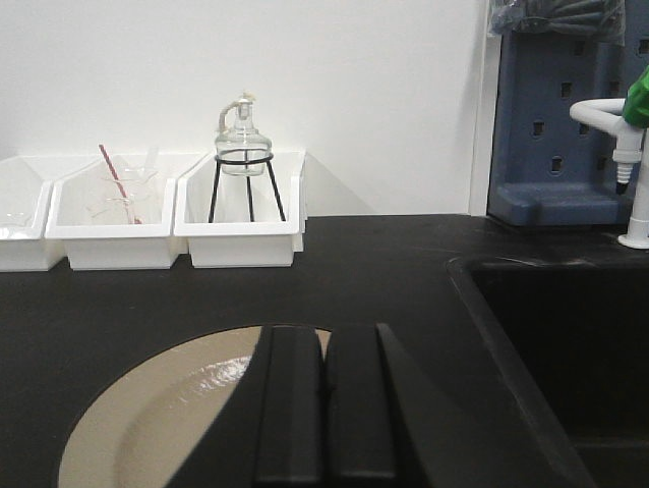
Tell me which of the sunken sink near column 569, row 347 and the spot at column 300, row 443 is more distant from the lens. The sunken sink near column 569, row 347.
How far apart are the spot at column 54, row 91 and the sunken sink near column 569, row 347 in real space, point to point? 33.0 inches.
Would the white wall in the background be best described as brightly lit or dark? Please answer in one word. Bright
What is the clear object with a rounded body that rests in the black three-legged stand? It is a glass alcohol burner or small flask with a looped handle.
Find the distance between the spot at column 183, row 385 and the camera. 14.4 inches.
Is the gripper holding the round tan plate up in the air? No, it is not.
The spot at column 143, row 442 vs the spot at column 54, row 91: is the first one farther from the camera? No.
